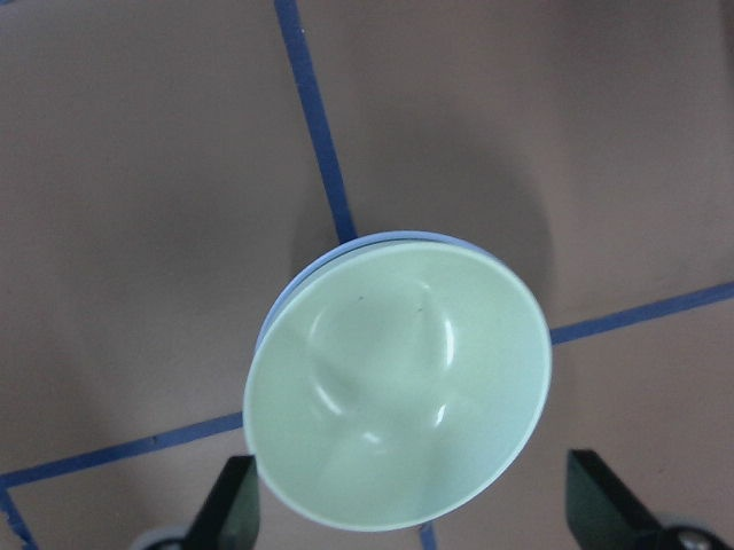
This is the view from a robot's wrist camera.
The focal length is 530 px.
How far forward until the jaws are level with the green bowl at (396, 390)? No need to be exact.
About 13 centimetres.
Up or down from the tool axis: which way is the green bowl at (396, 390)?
Down.
